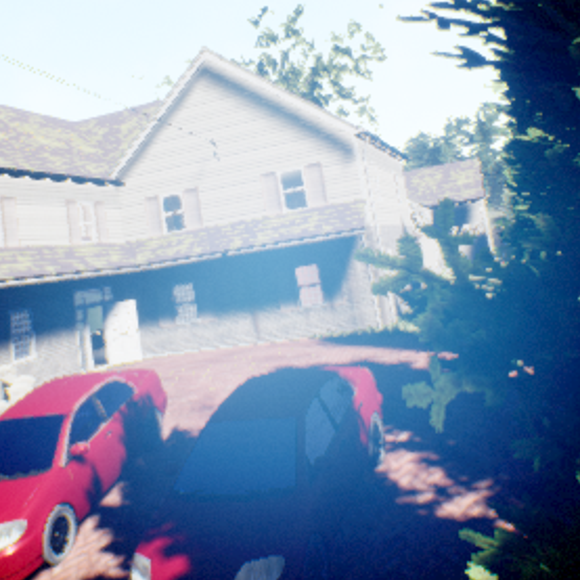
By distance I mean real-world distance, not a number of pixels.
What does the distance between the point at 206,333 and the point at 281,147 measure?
762 cm

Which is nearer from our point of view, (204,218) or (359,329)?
(359,329)

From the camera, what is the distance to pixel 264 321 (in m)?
25.3

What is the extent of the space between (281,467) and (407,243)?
548 cm

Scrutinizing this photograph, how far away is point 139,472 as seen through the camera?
1156cm

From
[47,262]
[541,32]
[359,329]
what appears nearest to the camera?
[541,32]

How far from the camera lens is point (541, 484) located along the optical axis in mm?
9136

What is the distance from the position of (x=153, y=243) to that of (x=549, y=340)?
77.6 feet

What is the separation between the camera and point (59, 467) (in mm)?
9730

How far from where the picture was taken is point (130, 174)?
26.5 meters

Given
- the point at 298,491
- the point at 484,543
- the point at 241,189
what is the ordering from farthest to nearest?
the point at 241,189 → the point at 298,491 → the point at 484,543

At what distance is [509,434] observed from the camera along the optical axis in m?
10.6

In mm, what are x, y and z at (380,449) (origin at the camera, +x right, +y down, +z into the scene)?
(1291, 2207, 10537)

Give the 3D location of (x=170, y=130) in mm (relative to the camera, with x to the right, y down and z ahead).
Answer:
(-4759, -6397, 25753)

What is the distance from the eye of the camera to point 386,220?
26.7 m

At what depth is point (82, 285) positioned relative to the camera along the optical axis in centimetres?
2402

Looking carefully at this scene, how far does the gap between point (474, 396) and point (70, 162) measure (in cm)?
1842

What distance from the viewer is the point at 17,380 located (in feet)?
49.0

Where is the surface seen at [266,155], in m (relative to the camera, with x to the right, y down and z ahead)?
(-0.87, -5.12, 24.62)

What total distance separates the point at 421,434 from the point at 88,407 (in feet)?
17.0

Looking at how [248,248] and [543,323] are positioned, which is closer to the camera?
[543,323]

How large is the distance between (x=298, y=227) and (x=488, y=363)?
2064 centimetres

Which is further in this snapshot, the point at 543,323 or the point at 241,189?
the point at 241,189
